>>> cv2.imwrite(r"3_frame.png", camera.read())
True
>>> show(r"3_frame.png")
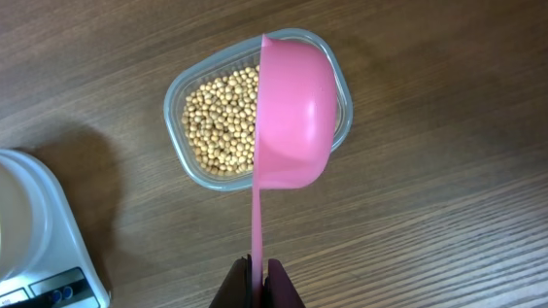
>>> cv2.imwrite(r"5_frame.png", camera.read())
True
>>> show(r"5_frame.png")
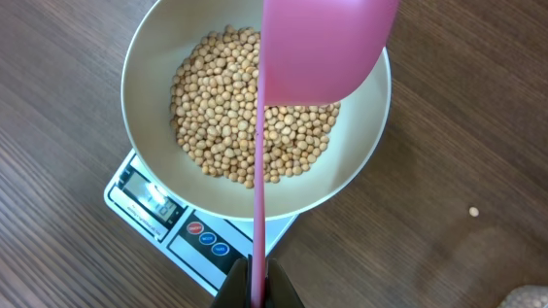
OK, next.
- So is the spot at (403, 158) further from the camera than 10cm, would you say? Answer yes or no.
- yes
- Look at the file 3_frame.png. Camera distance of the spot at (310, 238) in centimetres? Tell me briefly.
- Roughly 34.8cm.
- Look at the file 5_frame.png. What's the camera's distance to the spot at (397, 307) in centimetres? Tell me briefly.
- About 27.6cm.
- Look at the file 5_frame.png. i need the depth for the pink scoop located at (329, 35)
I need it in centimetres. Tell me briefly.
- Roughly 11.4cm from the viewpoint.
